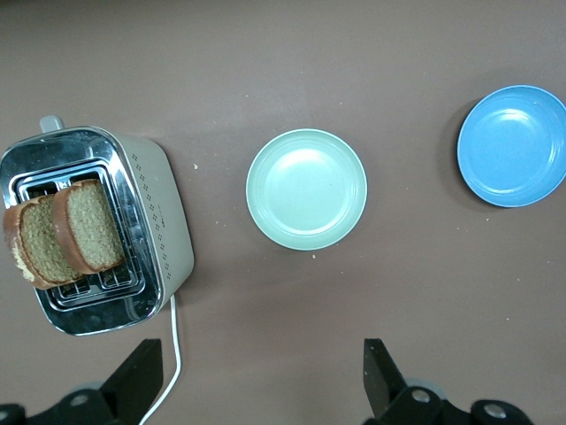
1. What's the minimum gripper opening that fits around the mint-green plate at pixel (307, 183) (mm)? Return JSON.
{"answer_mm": 199}
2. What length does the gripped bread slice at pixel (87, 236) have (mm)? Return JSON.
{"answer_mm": 99}
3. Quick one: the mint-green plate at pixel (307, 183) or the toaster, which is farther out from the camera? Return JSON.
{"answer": "mint-green plate"}
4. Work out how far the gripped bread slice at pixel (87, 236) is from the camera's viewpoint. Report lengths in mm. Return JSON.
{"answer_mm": 379}
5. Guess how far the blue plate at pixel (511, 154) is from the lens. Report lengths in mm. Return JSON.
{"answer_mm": 576}
